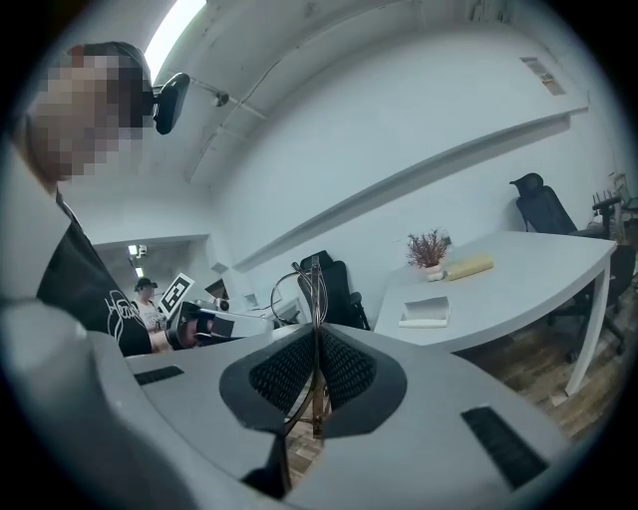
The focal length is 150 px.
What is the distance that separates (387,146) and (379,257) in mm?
948

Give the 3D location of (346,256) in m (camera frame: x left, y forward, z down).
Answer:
(-0.272, 1.460, 0.040)

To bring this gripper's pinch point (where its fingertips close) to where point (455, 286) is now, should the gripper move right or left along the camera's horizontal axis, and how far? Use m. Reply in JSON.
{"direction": "right", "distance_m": 0.603}

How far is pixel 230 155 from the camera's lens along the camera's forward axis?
1.98 metres

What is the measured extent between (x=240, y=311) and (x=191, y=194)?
83.35 inches

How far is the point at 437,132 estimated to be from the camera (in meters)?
0.80

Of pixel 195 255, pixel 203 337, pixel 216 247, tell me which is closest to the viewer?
pixel 203 337

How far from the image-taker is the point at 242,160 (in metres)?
1.84

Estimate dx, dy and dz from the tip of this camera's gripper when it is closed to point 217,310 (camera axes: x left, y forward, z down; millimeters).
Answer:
(155, 101, 40)

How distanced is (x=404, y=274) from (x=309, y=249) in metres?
0.99

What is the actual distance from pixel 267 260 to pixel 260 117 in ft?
6.29

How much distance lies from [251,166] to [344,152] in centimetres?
129.1

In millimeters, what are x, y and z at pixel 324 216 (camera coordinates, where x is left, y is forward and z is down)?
(-59, 1514, -367)

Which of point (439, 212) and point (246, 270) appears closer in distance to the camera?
point (439, 212)

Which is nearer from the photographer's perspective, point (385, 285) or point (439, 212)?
point (439, 212)

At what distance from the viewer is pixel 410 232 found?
1.15 m

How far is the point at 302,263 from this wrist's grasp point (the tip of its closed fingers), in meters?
1.45

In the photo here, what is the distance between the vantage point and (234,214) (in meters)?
2.05

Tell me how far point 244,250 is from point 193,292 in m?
2.04

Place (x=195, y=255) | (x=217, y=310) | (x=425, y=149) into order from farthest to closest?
(x=195, y=255), (x=425, y=149), (x=217, y=310)

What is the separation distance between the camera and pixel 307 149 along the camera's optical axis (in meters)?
1.35

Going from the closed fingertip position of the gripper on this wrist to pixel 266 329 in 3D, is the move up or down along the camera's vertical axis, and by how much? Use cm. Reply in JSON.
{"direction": "down", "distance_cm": 3.6}

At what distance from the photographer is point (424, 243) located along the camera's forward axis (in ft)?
2.20

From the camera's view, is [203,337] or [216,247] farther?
[216,247]

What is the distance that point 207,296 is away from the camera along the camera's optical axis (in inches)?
8.07

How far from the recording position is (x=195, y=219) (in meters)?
2.02

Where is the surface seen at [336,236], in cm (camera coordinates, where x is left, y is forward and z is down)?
(-17.6, 148.2, -15.8)
